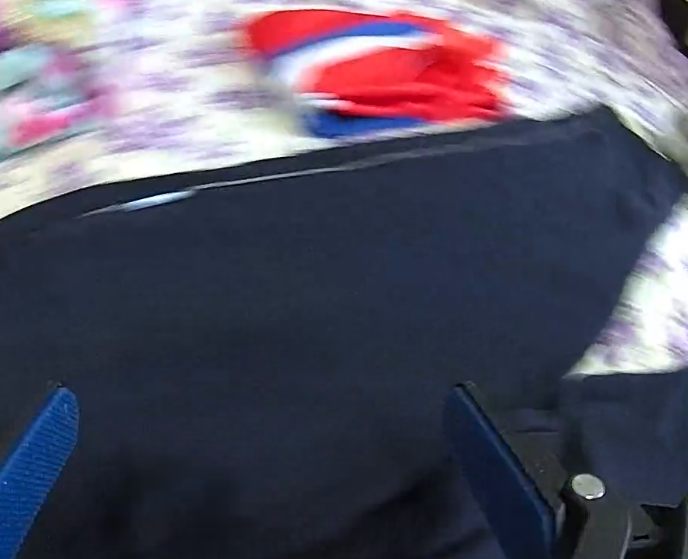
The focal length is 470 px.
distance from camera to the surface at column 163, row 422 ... 16.8 cm.
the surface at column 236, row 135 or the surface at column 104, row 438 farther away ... The surface at column 236, row 135.
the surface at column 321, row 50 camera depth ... 37.3 cm.
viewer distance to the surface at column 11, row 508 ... 6.2 cm.
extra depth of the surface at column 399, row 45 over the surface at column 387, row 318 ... 17.3 cm.
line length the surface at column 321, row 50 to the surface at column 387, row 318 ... 26.3 cm.
